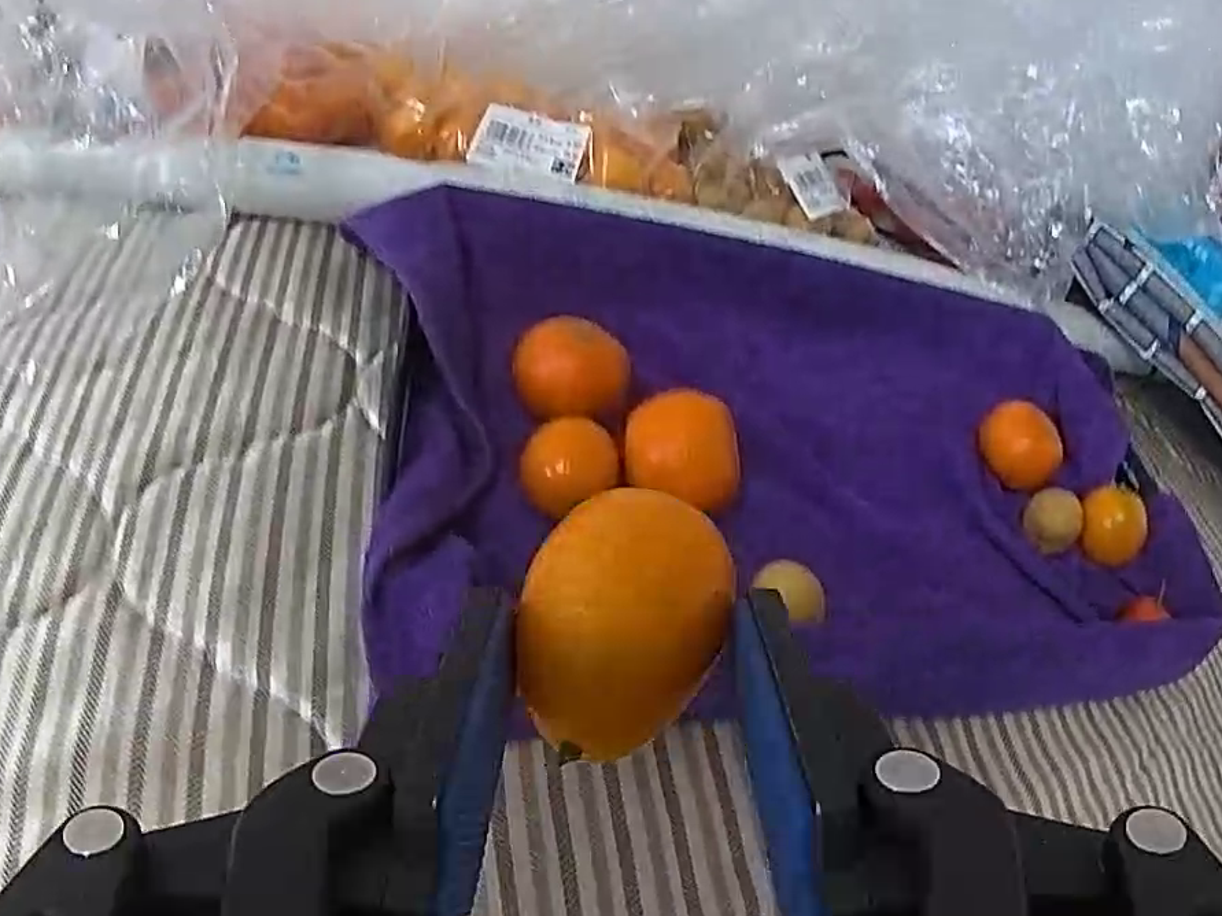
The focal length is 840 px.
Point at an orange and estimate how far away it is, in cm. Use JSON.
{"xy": [623, 612], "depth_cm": 11.0}
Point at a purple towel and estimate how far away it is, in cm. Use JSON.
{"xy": [859, 383], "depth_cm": 36.3}
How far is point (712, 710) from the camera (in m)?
0.227
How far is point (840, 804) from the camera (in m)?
0.073
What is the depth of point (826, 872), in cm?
6.8
